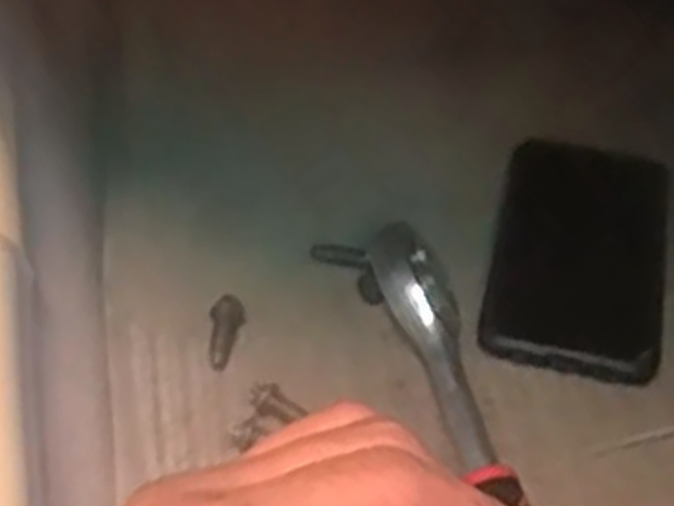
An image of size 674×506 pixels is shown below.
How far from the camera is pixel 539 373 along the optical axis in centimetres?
53.9

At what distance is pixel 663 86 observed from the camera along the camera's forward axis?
0.712 m

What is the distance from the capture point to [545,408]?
52.2 centimetres

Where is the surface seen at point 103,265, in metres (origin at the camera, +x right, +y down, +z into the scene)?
(-0.113, 0.006, 0.555)

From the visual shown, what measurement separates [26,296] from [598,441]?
9.83 inches

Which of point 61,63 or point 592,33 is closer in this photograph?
point 61,63

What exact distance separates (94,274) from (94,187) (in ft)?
0.210

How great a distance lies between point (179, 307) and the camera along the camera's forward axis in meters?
0.547

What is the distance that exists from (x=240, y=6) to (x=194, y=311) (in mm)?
223

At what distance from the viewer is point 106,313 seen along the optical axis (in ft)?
1.731

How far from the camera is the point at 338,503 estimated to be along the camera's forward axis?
22.5 centimetres

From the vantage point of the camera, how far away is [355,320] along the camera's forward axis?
556mm

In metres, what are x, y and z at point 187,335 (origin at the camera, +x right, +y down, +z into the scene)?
(-0.070, 0.038, 0.536)

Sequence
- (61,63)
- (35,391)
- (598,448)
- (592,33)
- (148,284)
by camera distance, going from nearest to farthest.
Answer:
(35,391) → (598,448) → (148,284) → (61,63) → (592,33)

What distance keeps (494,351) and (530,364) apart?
18 millimetres

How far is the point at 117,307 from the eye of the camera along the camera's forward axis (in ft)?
1.747

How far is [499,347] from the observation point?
53.0 centimetres

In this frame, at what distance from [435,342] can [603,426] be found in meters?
0.081

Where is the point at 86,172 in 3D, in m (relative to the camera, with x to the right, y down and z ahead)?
(-0.127, -0.041, 0.580)

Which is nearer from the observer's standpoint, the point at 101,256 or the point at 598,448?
the point at 598,448

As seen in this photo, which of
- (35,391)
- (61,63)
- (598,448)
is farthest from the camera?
(61,63)

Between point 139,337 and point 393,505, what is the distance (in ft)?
1.036

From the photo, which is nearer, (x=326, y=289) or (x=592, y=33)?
(x=326, y=289)
